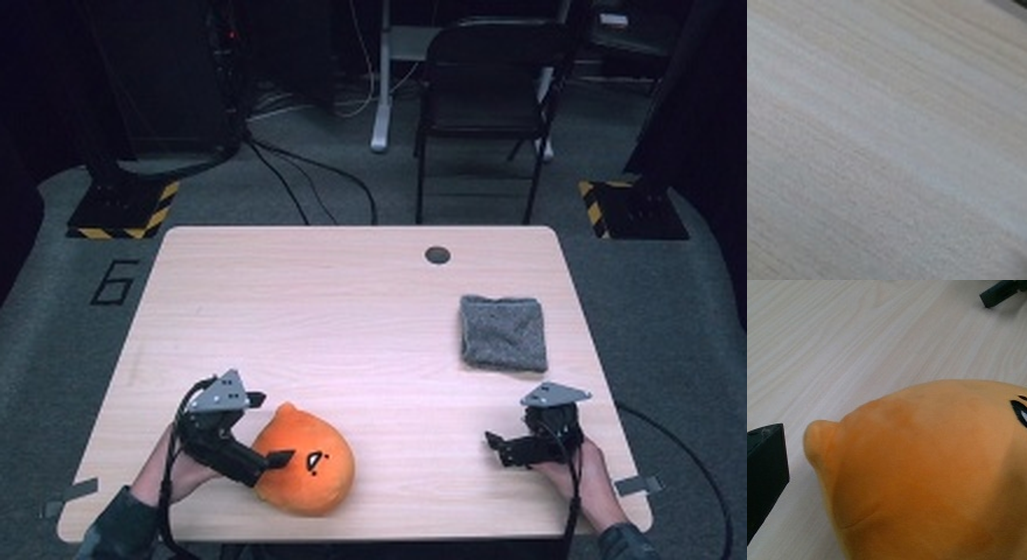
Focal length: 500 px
So how far away from us is the point at x=824, y=61 in this picture, in cm?

approx. 12.8 cm

Between the point at x=796, y=255 and the point at x=824, y=61, what's the distance, in cm?

approx. 5.1 cm

Estimate, in the real 3D scene, the distance from the point at x=979, y=190 to the point at x=912, y=151. (in cm)

approx. 1.7 cm

